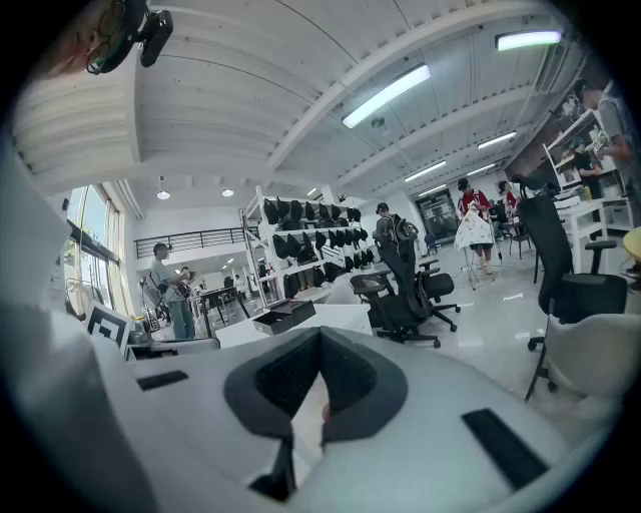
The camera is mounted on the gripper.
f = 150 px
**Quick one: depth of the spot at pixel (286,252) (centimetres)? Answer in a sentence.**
The spot at pixel (286,252) appears at a camera distance of 149.9cm.

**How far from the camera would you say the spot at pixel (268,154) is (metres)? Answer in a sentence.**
The spot at pixel (268,154) has a depth from the camera of 2.114m.

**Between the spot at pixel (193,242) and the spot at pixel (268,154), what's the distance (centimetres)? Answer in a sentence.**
The Euclidean distance from the spot at pixel (193,242) to the spot at pixel (268,154) measures 490.8cm.

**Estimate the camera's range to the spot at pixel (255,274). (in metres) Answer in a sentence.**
The spot at pixel (255,274) has a depth from the camera of 1.826m.

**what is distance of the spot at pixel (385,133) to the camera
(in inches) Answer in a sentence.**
The distance between the lens and the spot at pixel (385,133) is 72.7in.

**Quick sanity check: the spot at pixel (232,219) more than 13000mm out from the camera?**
No.

